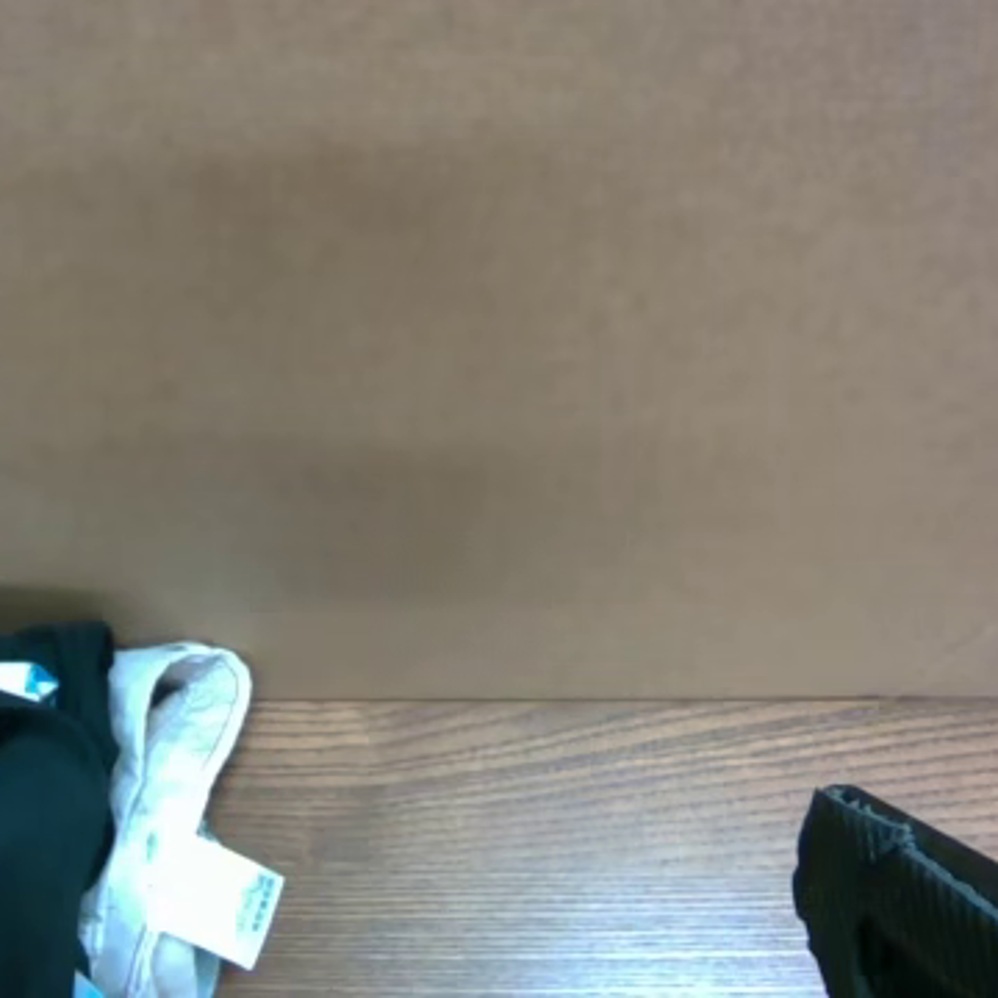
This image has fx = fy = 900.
> How long does the white label @ [217, 891] measure from end to end?
[a] 0.051 m [b] 0.120 m [c] 0.078 m
a
